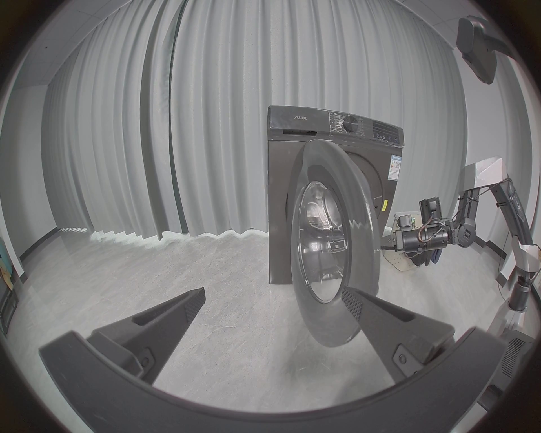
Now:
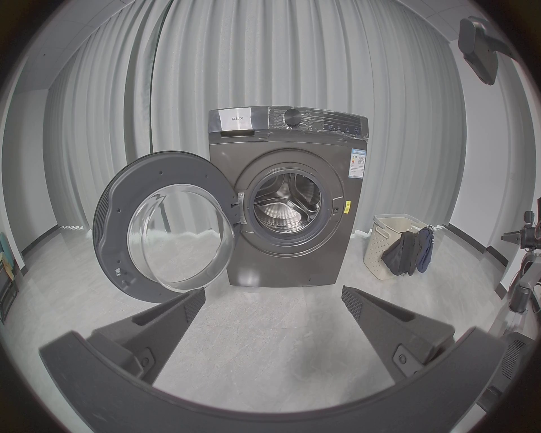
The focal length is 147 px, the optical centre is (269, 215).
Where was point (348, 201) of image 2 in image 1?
[385, 200]
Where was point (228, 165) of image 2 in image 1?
[290, 163]
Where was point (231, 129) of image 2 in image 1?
[294, 127]
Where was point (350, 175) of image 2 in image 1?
[389, 177]
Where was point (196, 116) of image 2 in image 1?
[221, 111]
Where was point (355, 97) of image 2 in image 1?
[373, 102]
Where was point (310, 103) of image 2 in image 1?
[335, 107]
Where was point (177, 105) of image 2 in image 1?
[201, 99]
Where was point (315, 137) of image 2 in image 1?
[366, 143]
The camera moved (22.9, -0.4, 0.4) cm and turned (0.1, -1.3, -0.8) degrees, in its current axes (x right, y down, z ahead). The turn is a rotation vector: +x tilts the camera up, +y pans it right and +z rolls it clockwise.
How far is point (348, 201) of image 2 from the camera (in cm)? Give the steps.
In image 1: (385, 200)
Lens distortion: too large to triangulate
Depth by eye ≈ 54.8 cm
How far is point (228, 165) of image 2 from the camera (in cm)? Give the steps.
In image 1: (290, 163)
Lens distortion: small
With the camera's turn undone = (290, 163) rotated by (-0.1, 1.3, 0.8) degrees = (294, 163)
Parallax in x = 294 - 228 = 66 px
Pixels from centre = 294 - 269 = 25 px
Depth = (focal length × move right - pixels from centre × move ahead) / parallax = (147 × 22.9 - 25 × 0.4) / 66 = (3366.3 - 10) / 66 = 3356.3 / 66 = 50.9 cm
